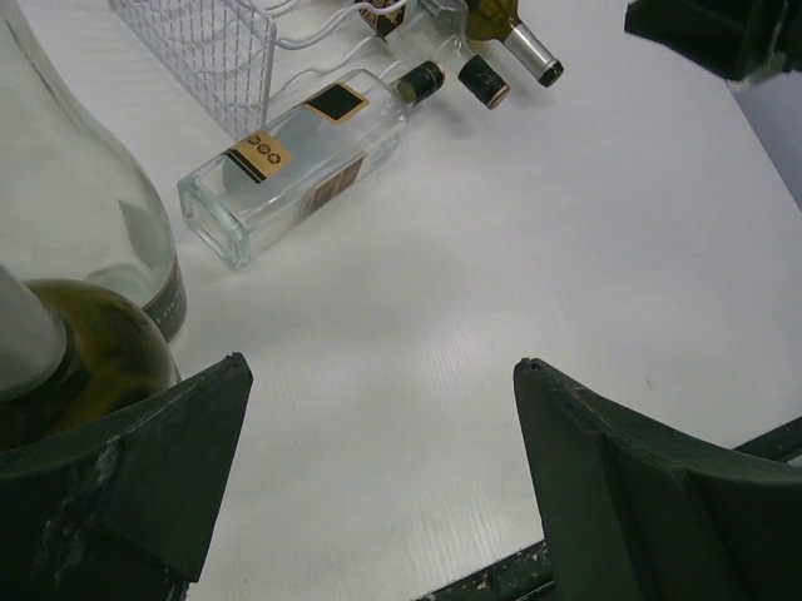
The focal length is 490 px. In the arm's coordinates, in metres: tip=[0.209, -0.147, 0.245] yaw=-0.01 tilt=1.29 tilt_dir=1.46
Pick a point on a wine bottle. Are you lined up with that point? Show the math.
Wine bottle: pixel (277, 175)
Where the gripper would land, going straight down: (293, 451)
Offset right in the image ≈ -0.034 m
Offset up in the image ≈ 0.188 m
Image right, in the arm's axes = (cos(yaw), sin(yaw)) = (cos(-0.01), sin(-0.01)) = (1.000, -0.010)
Image up, in the arm's axes = (-sin(yaw), cos(yaw)) = (0.010, 1.000)
Move = offset right * image right + offset up * image up = -0.034 * (1.000, -0.010) + 0.188 * (0.010, 1.000) = (-0.032, 0.188) m
Goal = tip + move = (0.209, -0.147) + (-0.032, 0.188) = (0.177, 0.041) m
Length of the move = sqrt((-0.032)^2 + 0.188^2) = 0.191 m
Lined up (within 0.02 m)? 0.191 >= 0.02, so no
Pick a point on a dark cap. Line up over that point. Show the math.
Dark cap: pixel (480, 78)
Where the gripper would land, going straight down: (293, 451)
Offset right in the image ≈ 0.143 m
Offset up in the image ≈ 0.343 m
Image right, in the arm's axes = (cos(yaw), sin(yaw)) = (cos(-0.01), sin(-0.01)) = (1.000, -0.010)
Image up, in the arm's axes = (-sin(yaw), cos(yaw)) = (0.010, 1.000)
Move = offset right * image right + offset up * image up = 0.143 * (1.000, -0.010) + 0.343 * (0.010, 1.000) = (0.146, 0.342) m
Goal = tip + move = (0.209, -0.147) + (0.146, 0.342) = (0.355, 0.195) m
Length of the move = sqrt(0.146^2 + 0.342^2) = 0.372 m
Already lined up (within 0.02 m)? 0.372 >= 0.02, so no
